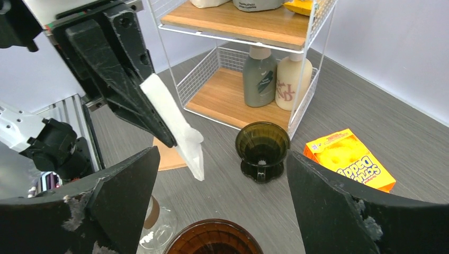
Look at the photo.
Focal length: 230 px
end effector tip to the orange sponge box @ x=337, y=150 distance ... 38.5 centimetres
